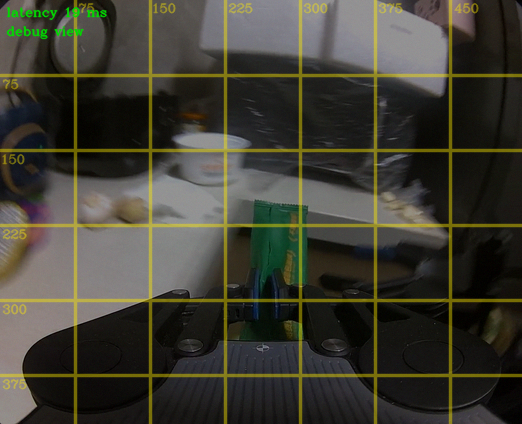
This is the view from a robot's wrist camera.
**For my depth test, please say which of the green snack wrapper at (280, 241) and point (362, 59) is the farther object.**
point (362, 59)

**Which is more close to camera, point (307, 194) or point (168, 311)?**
point (168, 311)

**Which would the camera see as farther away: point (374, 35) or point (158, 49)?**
point (158, 49)

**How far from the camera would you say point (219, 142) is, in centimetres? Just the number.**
51.7

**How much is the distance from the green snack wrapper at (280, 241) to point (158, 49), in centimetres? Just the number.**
72.6

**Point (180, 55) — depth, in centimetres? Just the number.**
57.7

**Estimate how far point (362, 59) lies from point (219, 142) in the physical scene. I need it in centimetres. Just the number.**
35.5

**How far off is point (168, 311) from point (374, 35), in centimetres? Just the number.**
53.3

